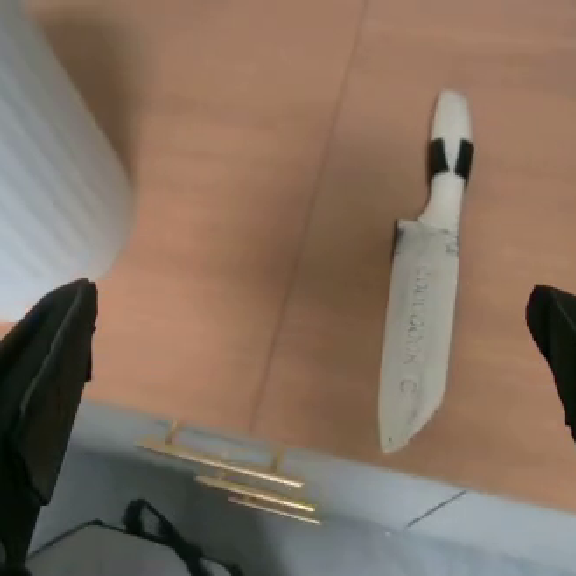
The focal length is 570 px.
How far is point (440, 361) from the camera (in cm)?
35.5
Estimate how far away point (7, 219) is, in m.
0.32
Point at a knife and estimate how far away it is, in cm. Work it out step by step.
Position in the image: (426, 237)
Edge pixels: (393, 269), (457, 276)
Apparent size = sqrt((457 - 393)^2 + (276 - 269)^2) = 64 px
Actual size ≈ 4.3 cm
Depth = focal length * actual size / apparent size = 570 * 4.3 / 64 = 38.3 cm
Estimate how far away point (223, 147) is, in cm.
46.6
